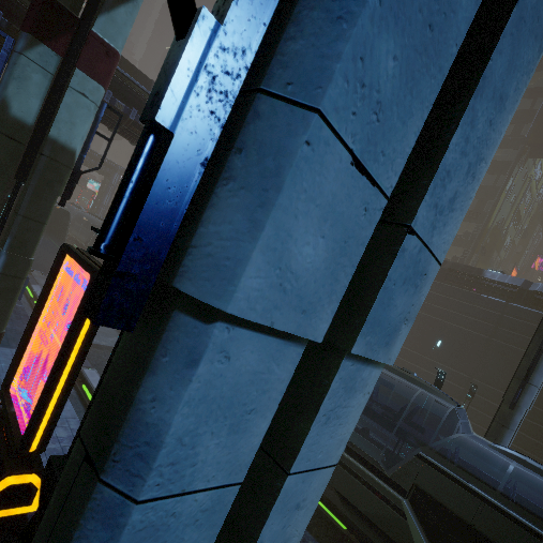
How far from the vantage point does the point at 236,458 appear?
5.90 ft

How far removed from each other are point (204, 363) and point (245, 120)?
1.04 meters

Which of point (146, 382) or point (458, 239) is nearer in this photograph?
point (146, 382)

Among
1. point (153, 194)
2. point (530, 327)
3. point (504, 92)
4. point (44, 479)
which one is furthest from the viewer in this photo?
point (530, 327)

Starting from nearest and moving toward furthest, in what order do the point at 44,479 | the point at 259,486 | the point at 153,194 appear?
the point at 153,194, the point at 259,486, the point at 44,479

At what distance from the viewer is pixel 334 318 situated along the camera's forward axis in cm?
237

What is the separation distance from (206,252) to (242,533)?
7.04ft

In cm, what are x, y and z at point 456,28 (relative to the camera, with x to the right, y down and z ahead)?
(96, -126, 195)

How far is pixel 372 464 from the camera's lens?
1065 cm

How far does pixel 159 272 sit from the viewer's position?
1.48m

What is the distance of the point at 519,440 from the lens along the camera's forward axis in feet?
72.8

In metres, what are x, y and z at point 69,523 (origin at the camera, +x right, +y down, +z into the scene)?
(-0.95, 1.18, 1.48)

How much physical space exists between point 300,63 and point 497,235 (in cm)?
4878

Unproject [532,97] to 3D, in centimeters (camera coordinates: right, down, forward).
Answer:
(2839, -1872, 4039)

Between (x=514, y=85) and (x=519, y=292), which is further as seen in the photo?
(x=519, y=292)

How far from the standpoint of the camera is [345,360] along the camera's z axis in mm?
2305

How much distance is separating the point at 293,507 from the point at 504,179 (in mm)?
45453

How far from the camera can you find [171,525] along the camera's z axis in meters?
1.60

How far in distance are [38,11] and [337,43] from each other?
36.3ft

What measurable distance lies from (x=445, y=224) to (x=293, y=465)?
6.67ft

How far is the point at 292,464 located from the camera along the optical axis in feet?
7.39

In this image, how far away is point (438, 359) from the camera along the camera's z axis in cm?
2686

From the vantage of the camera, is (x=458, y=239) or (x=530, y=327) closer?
(x=530, y=327)
